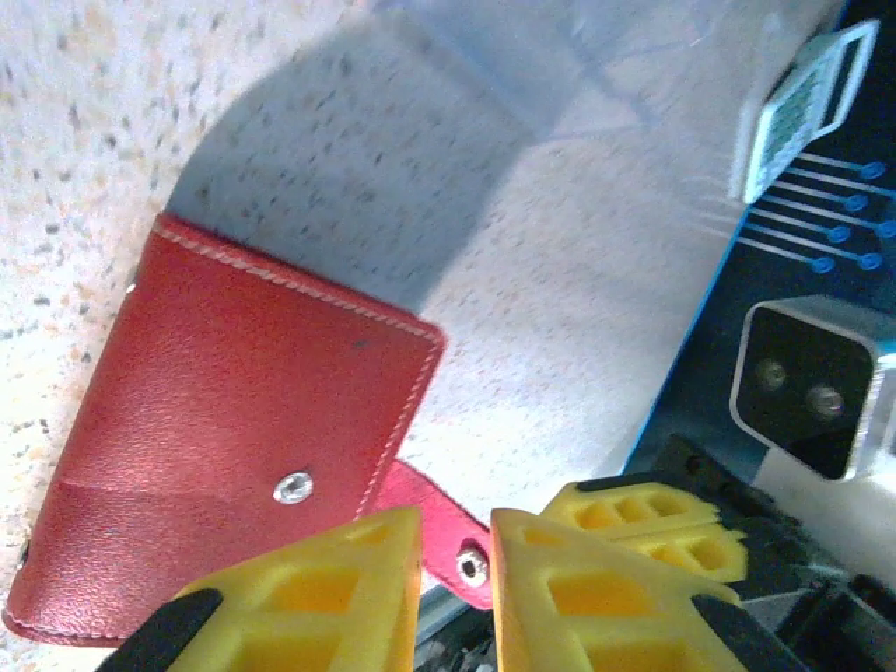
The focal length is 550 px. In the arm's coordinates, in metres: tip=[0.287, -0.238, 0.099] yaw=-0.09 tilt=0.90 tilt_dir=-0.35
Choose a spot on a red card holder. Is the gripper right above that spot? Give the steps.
Red card holder: at (247, 374)
Spot straight below the gripper: (202, 341)
Error right in the picture: about 0.007 m
Error up in the picture: about -0.015 m
Picture right, in the arm's axes = (cos(yaw), sin(yaw)) = (cos(-0.09), sin(-0.09)) = (0.996, -0.090)
Picture up, in the arm's axes = (-sin(yaw), cos(yaw)) = (0.090, 0.996)
Move = error right * picture right + error up * picture up = 0.007 * (0.996, -0.090) + (-0.015) * (0.090, 0.996) = (0.006, -0.016) m
Goal = tip + move = (0.287, -0.238) + (0.006, -0.016) = (0.293, -0.254) m
Length of the move = sqrt(0.006^2 + (-0.016)^2) = 0.017 m
Lined up (within 0.02 m)? 0.017 < 0.02, so yes
